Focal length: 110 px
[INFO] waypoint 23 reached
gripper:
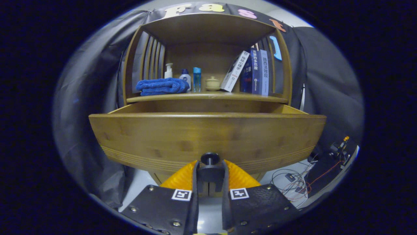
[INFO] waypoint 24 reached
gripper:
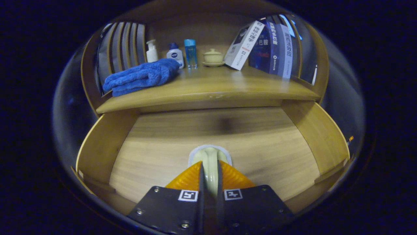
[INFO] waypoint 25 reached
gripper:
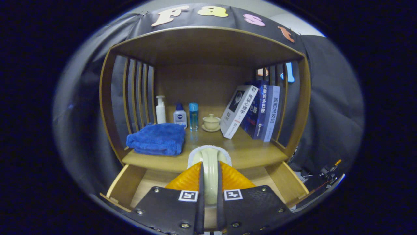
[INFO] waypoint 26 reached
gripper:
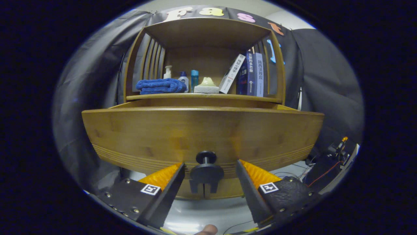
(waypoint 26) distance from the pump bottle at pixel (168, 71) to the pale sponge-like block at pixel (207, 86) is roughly 37.2 centimeters
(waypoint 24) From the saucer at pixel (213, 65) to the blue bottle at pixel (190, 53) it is 9.6 centimeters.
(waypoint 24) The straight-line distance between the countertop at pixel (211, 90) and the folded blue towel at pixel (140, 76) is 14.5 centimeters.
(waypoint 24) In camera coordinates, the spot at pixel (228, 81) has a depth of 19.0 centimeters.
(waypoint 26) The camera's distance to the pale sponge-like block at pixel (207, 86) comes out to 28.5 centimeters.
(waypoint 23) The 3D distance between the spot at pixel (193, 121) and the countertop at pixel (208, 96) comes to 15.7 centimeters.
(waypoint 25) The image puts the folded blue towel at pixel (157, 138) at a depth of 27.0 centimeters.
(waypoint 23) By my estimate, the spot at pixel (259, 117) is 13.7 centimeters from the camera.
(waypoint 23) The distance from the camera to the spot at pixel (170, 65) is 46.8 centimeters.
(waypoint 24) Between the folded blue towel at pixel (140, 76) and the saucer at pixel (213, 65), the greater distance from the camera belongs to the saucer.
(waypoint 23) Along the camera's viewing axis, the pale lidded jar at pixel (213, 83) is 47.8 centimeters out.
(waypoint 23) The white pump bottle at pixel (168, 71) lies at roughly 48.0 centimeters from the camera.
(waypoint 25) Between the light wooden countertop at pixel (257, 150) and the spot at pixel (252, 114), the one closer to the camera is the light wooden countertop at pixel (257, 150).
